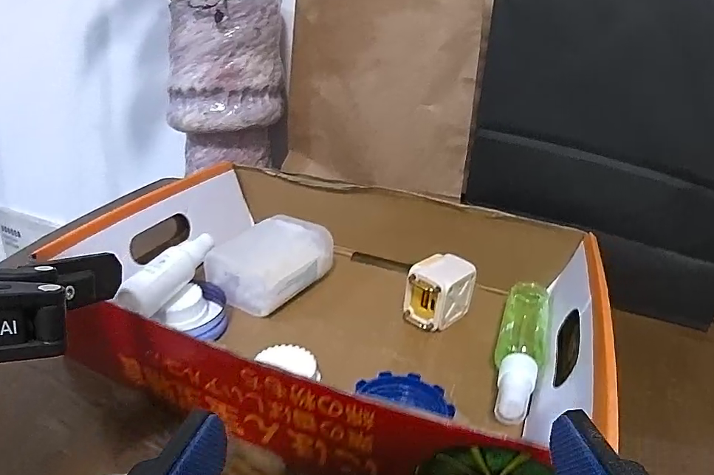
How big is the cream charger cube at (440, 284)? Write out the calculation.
Actual size ≈ 5.7 cm
Edges: (425, 330), (450, 254)
Size in pixels = sqrt((450 - 425)^2 + (330 - 254)^2) = 80 px
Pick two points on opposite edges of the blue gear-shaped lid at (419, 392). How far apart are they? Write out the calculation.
Actual size ≈ 4.5 cm
Edges: (366, 379), (450, 401)
Size in pixels = sqrt((450 - 366)^2 + (401 - 379)^2) = 87 px
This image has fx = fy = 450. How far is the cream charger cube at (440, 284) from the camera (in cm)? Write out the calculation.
Distance = focal length * actual size / size in pixels = 450 * 5.7 / 80 = 32.1 cm
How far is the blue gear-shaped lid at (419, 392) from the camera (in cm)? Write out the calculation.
Distance = focal length * actual size / size in pixels = 450 * 4.5 / 87 = 23.3 cm
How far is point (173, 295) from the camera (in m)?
0.277
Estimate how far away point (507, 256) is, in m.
0.348
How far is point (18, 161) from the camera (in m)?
0.731
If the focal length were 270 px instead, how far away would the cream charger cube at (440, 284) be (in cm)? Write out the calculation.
Distance = focal length * actual size / size in pixels = 270 * 5.7 / 80 = 19.2 cm
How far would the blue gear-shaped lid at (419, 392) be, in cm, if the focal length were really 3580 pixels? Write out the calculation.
Distance = focal length * actual size / size in pixels = 3580 * 4.5 / 87 = 185.2 cm
